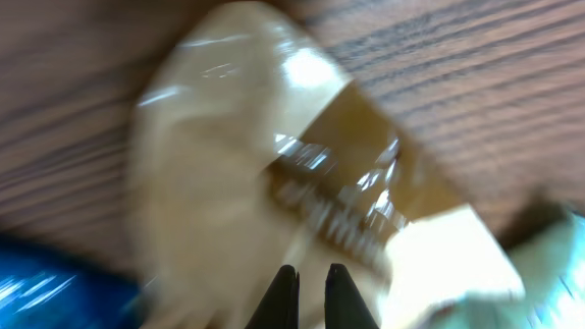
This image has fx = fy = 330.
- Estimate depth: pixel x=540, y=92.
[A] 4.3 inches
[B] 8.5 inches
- A
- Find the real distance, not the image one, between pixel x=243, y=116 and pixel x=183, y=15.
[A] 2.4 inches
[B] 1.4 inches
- B
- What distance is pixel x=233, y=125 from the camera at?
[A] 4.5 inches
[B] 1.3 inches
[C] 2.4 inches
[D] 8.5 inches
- A
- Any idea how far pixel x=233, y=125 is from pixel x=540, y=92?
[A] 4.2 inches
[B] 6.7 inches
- A
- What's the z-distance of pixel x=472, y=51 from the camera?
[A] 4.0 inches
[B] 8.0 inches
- A
